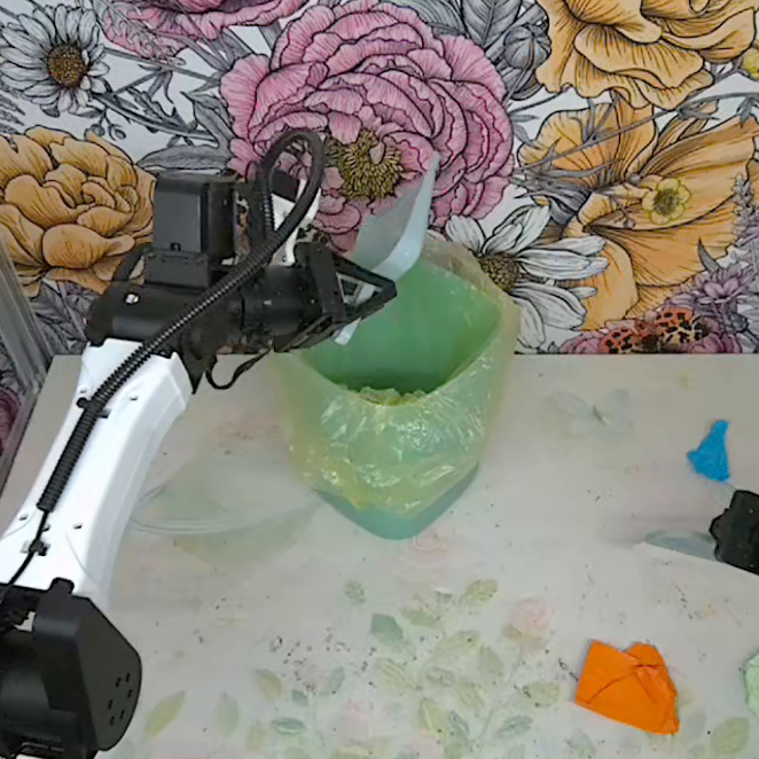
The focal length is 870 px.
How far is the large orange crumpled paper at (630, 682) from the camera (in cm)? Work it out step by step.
Real span ≈ 10.4 cm
Opposite edges: (580, 670), (679, 695)
Span in the image = √((679 − 580)² + (695 − 670)²) = 102 px
Depth = focal length × real span / span in the image = 870 × 10.4 / 102 = 88.7 cm
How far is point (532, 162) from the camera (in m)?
1.035
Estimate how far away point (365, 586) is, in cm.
99.9
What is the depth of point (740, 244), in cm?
113.1
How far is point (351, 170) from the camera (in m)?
1.038
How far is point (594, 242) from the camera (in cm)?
112.2
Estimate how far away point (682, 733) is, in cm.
90.0
